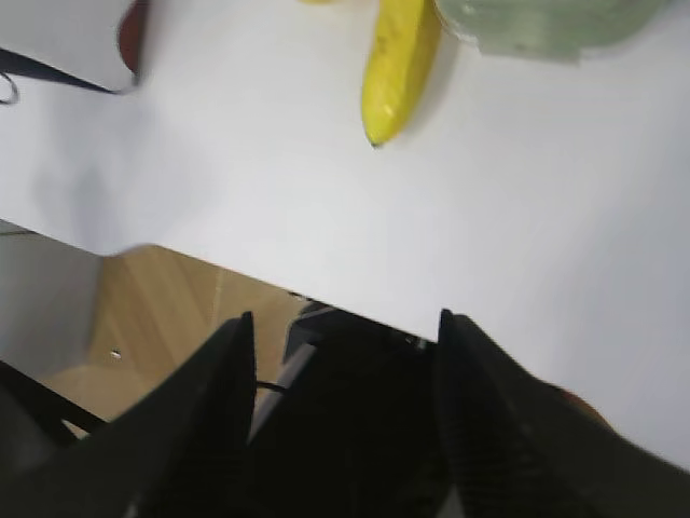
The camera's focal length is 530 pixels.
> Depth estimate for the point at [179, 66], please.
It's about 0.385 m away.
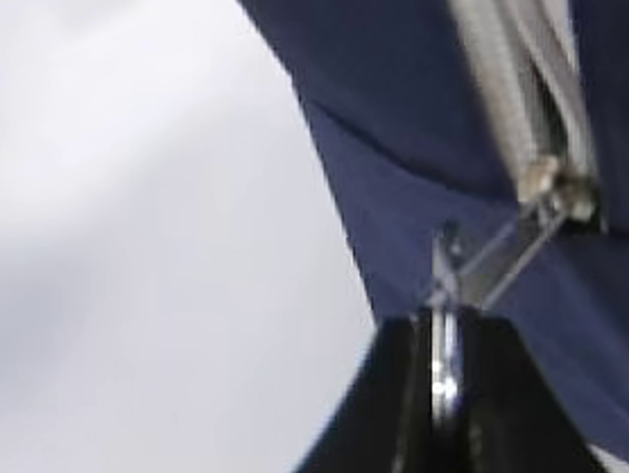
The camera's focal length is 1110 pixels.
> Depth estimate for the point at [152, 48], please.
It's about 0.341 m away.
